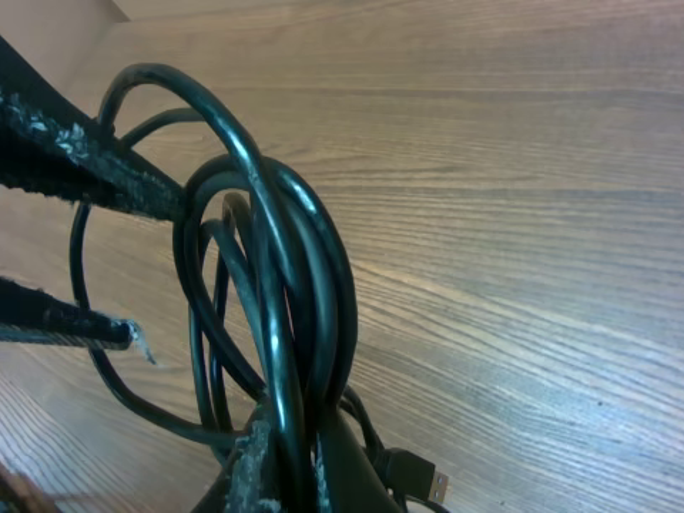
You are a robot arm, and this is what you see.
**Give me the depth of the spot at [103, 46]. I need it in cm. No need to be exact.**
91 centimeters

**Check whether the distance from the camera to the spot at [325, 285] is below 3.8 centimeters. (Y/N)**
N

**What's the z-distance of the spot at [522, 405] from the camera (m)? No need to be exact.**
0.35 meters

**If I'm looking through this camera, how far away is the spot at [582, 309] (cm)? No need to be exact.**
36 centimeters

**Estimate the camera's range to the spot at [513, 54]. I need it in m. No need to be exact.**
0.49 meters

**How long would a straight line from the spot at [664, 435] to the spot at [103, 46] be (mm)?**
1066 millimeters

